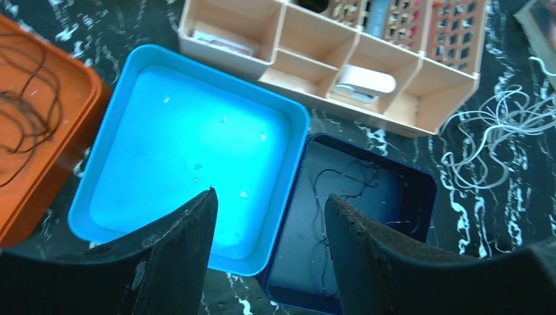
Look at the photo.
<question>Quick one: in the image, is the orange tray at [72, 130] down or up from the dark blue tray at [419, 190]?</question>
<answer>Up.</answer>
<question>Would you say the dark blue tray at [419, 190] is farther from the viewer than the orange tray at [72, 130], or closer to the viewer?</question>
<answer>Farther.</answer>
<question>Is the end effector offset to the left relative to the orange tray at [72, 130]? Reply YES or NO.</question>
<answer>NO.</answer>
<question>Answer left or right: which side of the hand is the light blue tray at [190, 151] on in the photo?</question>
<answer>Left.</answer>
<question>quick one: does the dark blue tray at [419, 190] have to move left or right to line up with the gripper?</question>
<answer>Left.</answer>
